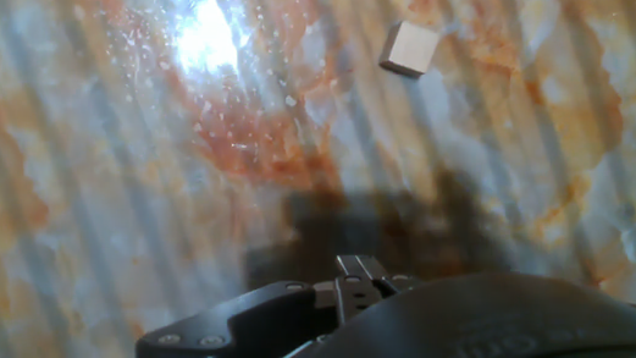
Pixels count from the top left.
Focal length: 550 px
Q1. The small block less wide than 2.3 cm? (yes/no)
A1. No

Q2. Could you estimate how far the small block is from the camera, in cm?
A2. 39.7

